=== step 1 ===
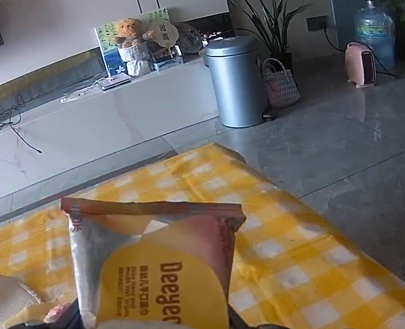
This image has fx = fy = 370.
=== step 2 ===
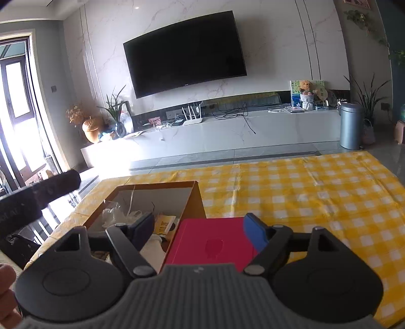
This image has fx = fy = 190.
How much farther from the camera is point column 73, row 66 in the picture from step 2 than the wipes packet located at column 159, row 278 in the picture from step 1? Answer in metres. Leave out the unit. 1.88
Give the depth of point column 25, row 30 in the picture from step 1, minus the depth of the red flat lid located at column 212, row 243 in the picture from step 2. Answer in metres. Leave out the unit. 1.41
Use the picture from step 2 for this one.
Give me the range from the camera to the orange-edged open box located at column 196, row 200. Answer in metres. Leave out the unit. 0.38
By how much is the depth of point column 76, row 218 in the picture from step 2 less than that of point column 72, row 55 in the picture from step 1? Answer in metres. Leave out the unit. 1.24
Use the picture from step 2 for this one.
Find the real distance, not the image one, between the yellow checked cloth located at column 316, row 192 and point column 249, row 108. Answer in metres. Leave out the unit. 1.64
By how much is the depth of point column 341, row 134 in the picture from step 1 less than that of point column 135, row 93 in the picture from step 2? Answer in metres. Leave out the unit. 0.40
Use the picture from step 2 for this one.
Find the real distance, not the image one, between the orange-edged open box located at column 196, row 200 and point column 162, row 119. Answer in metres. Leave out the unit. 1.94
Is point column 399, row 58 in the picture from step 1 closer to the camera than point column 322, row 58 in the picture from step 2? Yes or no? no
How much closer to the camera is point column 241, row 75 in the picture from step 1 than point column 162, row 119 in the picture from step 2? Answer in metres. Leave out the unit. 0.50
